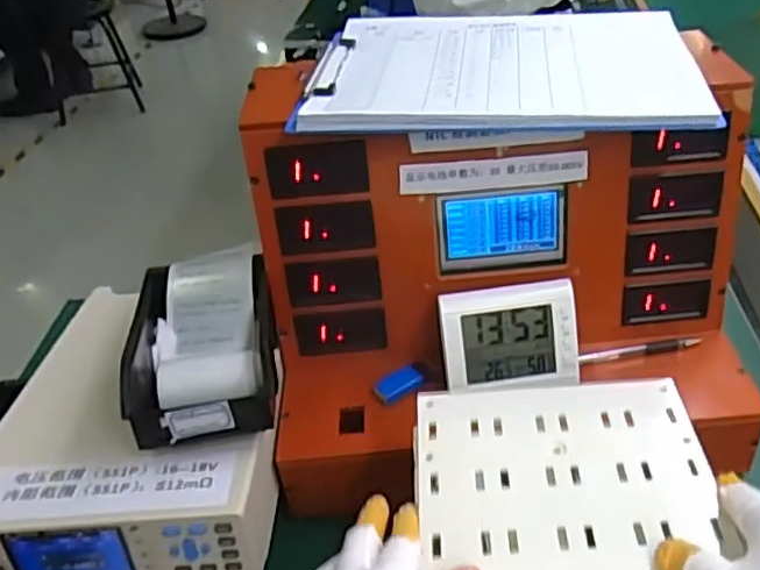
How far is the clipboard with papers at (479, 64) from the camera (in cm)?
59.4
